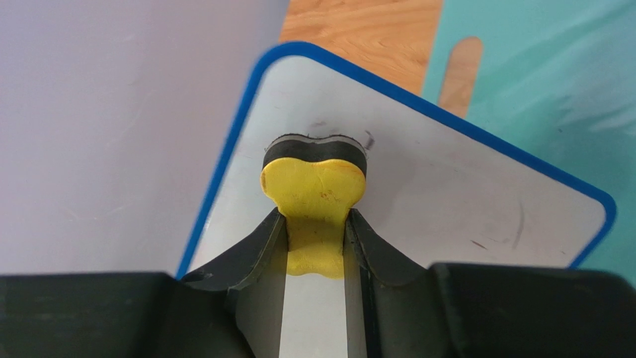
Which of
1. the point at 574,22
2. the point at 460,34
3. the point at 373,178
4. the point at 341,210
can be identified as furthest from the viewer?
the point at 460,34

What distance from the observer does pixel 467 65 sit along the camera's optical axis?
28.0 centimetres

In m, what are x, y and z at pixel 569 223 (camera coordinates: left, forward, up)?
(-0.141, 0.175, -0.025)

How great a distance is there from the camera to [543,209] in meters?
0.170

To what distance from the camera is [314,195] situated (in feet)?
0.385

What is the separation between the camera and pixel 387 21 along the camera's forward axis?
1.194 ft

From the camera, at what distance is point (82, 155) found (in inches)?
19.88

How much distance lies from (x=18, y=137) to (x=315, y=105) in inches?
21.12

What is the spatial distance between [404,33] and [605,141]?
21.3 cm

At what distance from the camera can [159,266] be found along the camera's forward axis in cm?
62.0

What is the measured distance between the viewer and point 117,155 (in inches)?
20.79

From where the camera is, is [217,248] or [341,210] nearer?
[341,210]

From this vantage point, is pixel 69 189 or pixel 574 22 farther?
pixel 69 189

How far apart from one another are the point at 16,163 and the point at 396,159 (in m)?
0.574

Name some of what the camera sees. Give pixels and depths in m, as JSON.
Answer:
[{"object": "yellow eraser", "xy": [313, 201], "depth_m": 0.119}]

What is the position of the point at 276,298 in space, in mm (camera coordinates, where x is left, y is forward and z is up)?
(12, 99, -37)

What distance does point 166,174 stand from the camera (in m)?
0.575

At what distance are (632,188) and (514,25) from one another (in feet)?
0.483
